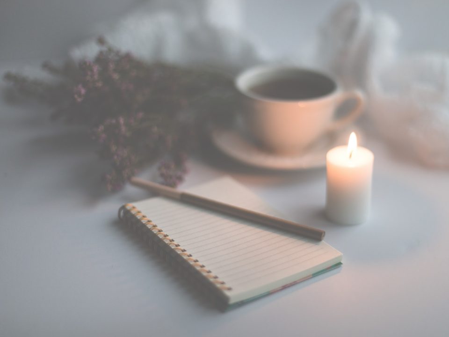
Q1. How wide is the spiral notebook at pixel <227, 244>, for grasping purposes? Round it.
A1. 0.09 meters

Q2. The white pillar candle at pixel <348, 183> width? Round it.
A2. 0.03 meters

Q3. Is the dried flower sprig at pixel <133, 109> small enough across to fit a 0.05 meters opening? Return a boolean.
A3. False

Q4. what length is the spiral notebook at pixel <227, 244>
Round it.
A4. 0.17 meters

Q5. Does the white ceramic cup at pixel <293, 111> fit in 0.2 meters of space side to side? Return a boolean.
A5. True

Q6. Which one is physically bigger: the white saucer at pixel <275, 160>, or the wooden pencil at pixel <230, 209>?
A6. The wooden pencil

